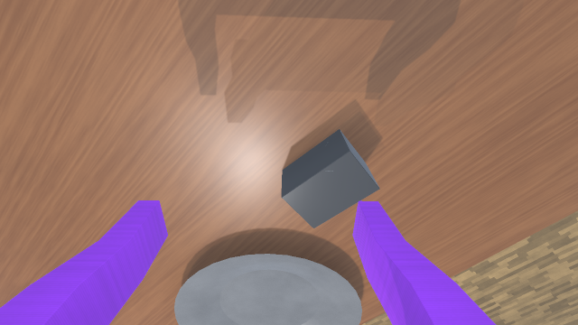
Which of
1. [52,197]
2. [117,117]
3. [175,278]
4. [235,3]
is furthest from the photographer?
[175,278]

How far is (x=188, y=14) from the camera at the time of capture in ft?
0.496

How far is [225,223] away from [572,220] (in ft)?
4.995

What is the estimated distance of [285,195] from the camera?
0.556 ft

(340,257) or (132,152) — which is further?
(340,257)

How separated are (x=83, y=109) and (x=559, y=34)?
31.1cm

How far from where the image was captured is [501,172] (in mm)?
205

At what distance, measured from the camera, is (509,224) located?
23.1cm

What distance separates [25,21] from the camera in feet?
0.499

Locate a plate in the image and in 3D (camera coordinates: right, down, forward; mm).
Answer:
(267,293), at (-22, 137, 269)

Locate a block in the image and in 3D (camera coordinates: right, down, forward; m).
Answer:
[327, 181], at (0.024, 0.012, 0.164)

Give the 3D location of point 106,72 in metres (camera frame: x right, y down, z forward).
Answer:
(-0.118, -0.058, 0.166)

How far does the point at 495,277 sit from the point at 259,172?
1.569 m

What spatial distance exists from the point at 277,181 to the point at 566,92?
210 mm

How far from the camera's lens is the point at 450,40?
159 mm

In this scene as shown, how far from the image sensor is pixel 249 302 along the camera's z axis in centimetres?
27.6

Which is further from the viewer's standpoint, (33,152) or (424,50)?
(33,152)

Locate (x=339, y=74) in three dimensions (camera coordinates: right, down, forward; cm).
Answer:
(3.3, -5.7, 16.8)

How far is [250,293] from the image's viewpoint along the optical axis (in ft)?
0.883
